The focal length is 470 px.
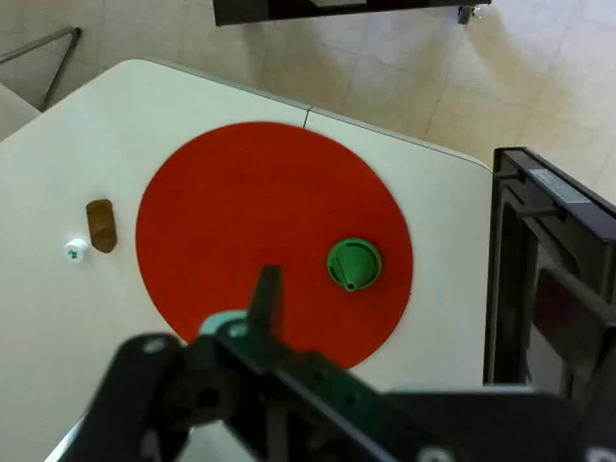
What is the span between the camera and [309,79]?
125.3cm

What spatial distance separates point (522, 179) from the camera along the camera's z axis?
0.415 m

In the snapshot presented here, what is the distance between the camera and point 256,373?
98mm

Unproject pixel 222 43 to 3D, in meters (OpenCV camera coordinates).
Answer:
(-0.227, -0.501, 1.269)

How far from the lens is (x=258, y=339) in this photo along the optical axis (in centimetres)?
11.3

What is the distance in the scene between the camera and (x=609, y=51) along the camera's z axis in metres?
1.099

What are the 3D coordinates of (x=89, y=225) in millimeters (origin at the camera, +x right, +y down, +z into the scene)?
(-287, -7, 630)

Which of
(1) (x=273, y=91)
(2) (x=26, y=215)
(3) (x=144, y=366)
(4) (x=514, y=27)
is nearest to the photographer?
(3) (x=144, y=366)

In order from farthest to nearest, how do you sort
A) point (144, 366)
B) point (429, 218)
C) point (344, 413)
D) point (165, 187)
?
point (165, 187)
point (429, 218)
point (144, 366)
point (344, 413)

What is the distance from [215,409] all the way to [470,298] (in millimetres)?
532

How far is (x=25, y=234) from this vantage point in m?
0.681

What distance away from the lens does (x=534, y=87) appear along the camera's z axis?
1155mm

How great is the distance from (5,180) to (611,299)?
71.3cm

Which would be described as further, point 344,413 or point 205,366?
point 205,366

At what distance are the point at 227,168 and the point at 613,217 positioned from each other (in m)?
0.430

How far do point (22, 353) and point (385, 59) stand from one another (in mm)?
1008

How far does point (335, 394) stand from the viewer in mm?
86

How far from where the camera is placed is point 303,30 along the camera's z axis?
1.218m

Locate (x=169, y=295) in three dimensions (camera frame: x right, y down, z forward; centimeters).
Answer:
(-19.6, 9.1, 67.3)

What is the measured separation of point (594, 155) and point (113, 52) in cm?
131.8

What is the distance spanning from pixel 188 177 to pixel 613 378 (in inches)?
22.37

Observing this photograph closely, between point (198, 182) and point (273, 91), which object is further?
point (273, 91)

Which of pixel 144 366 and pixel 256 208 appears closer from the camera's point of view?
pixel 144 366
